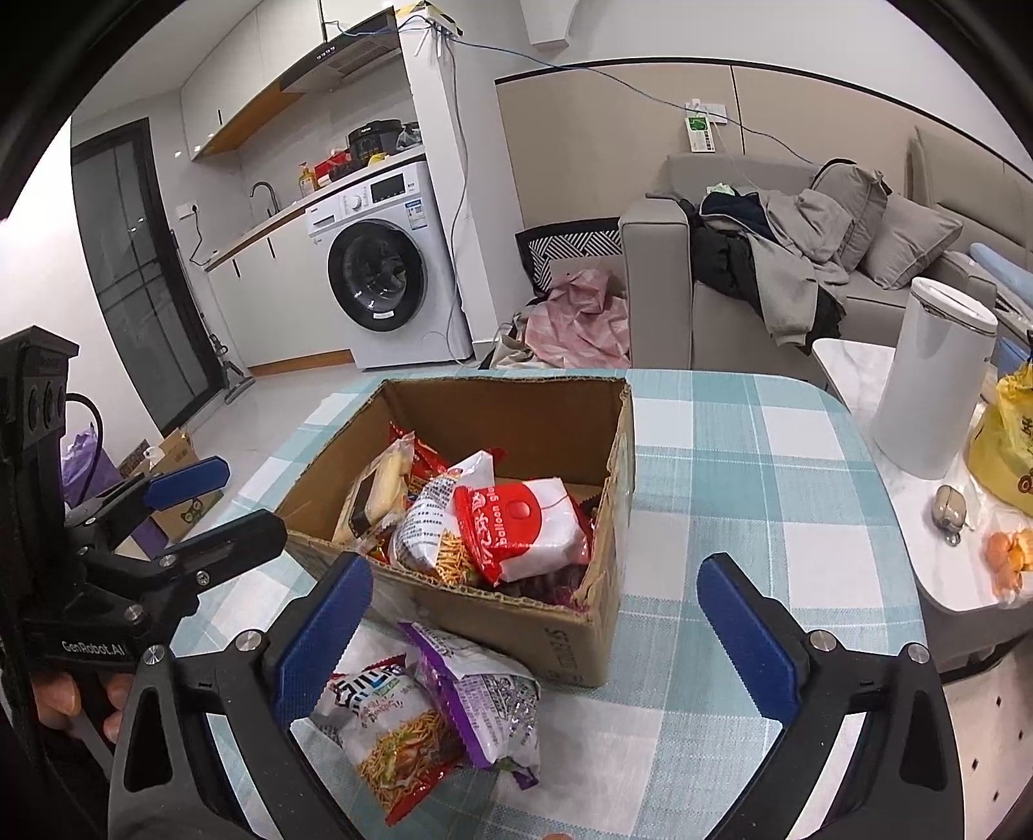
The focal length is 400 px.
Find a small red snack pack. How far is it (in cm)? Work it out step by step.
Position in the image: (525, 529)
Opposite edges: (463, 539), (579, 512)
Size in the image = sqrt((579 - 463)^2 + (539 - 512)^2) = 119 px
Physical size ≈ 5.8 cm
Distance = focal length * physical size / size in the image = 400 * 5.8 / 119 = 19.5 cm
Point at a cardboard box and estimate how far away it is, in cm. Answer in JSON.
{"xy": [572, 427], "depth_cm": 27.0}
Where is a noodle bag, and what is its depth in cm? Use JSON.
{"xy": [482, 689], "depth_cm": 14.5}
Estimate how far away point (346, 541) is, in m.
0.214
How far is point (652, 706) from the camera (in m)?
0.179
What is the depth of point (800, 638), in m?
0.063
